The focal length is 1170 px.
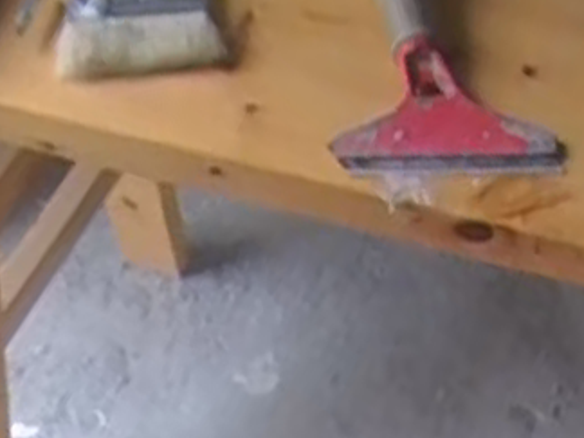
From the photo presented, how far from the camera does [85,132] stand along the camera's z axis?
552 millimetres

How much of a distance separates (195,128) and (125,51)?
0.053m

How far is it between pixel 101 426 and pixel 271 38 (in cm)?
45.3

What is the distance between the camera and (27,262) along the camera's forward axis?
2.501 ft

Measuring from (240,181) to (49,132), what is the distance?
0.097 meters

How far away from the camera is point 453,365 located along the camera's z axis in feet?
3.180

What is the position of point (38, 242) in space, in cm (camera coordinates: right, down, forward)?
(-16.1, 1.5, 76.3)

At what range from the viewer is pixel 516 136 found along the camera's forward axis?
0.525 metres

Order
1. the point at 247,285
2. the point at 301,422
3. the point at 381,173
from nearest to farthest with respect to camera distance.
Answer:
the point at 381,173, the point at 301,422, the point at 247,285

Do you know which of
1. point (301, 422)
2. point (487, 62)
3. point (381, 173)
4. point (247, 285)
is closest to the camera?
point (381, 173)

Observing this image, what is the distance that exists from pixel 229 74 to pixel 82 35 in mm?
73

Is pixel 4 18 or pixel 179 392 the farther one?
pixel 179 392

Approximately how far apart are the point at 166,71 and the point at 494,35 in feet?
0.536

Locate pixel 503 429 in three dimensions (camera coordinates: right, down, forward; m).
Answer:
(0.171, 0.171, 0.933)

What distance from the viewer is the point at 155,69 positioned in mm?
569

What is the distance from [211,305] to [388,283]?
0.155m

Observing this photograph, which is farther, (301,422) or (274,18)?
(301,422)

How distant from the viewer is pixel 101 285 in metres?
1.023

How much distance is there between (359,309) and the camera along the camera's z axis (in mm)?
1009

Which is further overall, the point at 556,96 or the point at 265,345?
the point at 265,345

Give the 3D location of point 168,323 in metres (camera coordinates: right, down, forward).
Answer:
(-0.104, 0.089, 0.997)

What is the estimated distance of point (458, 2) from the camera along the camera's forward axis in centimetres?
59.6

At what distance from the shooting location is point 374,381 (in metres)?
0.953
